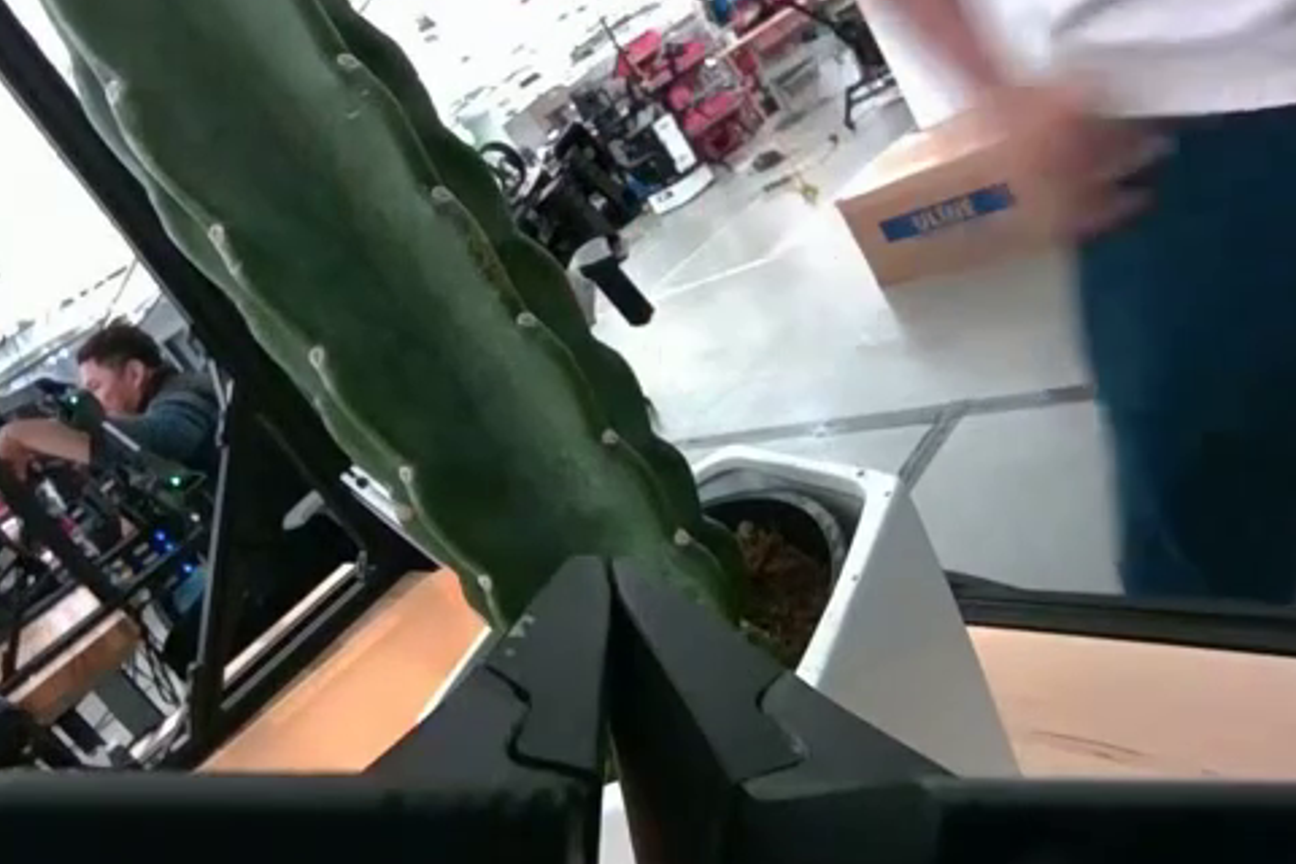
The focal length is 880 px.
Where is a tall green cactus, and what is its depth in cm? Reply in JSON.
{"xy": [330, 209], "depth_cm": 18.0}
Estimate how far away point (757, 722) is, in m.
0.066
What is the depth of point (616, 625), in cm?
9.0
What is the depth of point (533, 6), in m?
4.930
